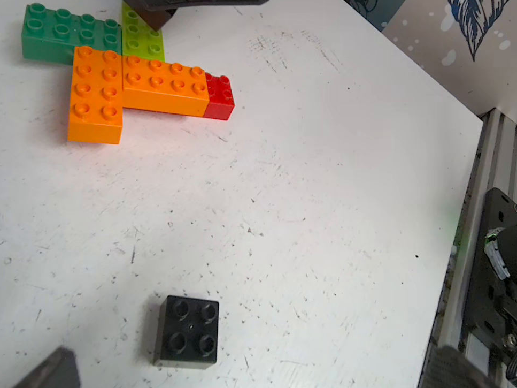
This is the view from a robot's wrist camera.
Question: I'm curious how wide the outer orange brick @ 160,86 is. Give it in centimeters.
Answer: Maybe 3.5 cm.

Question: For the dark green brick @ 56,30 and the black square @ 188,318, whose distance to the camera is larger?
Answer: The dark green brick sits farther back.

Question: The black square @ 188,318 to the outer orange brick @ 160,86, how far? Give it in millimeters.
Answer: Just about 149 mm.

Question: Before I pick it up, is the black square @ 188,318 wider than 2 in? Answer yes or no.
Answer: no

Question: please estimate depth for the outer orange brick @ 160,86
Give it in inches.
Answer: Depth: 10.3 in.

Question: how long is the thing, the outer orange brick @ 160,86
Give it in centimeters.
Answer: That's around 6.0 cm.

